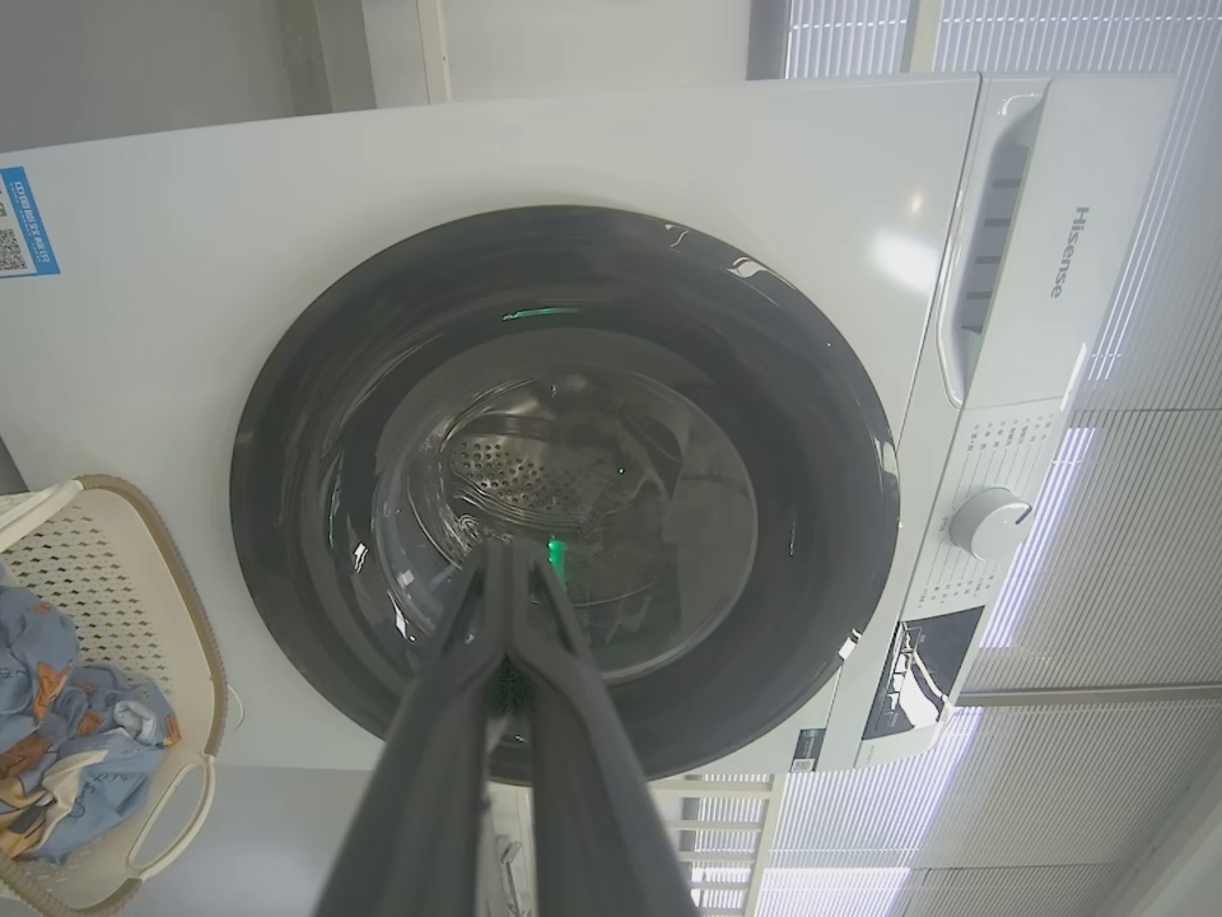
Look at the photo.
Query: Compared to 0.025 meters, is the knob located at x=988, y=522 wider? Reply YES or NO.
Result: YES
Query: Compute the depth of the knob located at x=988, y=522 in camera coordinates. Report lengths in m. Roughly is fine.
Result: Approx. 0.46 meters
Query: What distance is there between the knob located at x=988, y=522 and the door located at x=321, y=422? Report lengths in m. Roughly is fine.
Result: Approx. 0.49 meters
